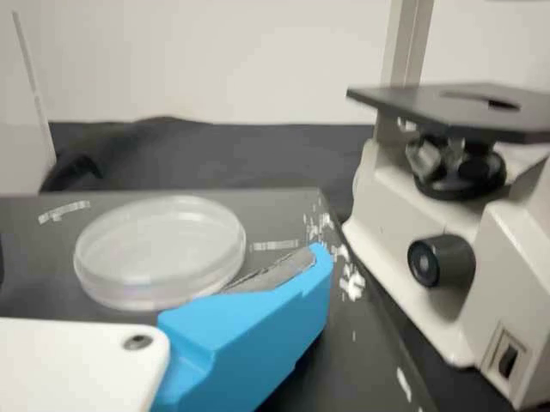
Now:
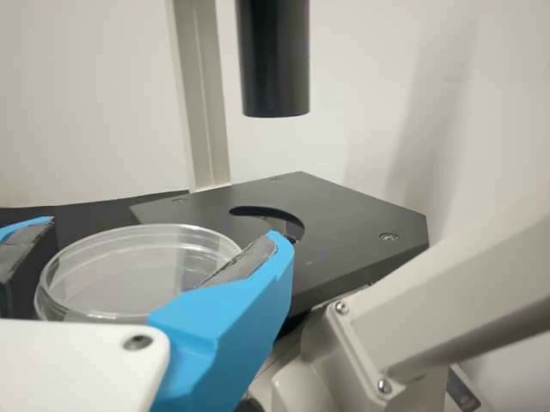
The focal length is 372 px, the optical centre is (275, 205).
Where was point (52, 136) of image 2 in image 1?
[226, 58]
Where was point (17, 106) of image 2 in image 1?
[203, 28]
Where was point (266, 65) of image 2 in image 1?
out of view
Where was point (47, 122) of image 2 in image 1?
[224, 45]
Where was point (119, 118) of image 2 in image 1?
[283, 46]
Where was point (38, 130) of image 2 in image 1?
[215, 52]
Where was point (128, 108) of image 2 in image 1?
[292, 37]
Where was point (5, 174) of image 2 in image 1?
[185, 89]
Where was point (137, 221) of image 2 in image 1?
[359, 95]
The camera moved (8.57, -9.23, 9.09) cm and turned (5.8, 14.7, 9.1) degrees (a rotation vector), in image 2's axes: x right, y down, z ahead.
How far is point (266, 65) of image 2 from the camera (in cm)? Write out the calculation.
In image 1: out of view, so can't triangulate
Estimated depth ≈ 24.6 cm
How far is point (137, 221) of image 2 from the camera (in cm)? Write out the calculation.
In image 1: (359, 95)
Lens distortion: small
Without the rotation = (359, 95) rotated by (-5.8, -14.7, -9.1) degrees = (247, 133)
Shift in x = 247 - 137 = 110 px
Pixels from centre = 247 - 275 = -28 px
Depth = (focal length × move right - pixels from centre × move ahead) / shift = (372 × 8.57 - (-28) × 9.09) / 110 = (3188.04 - (-254.52)) / 110 = 3442.56 / 110 = 31.3 cm
